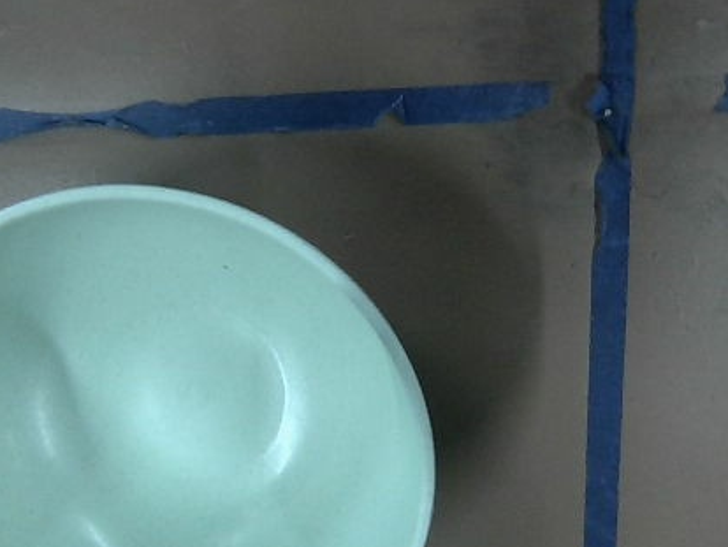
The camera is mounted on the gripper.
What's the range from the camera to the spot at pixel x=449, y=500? 0.245 m
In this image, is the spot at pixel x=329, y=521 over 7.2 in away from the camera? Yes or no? yes
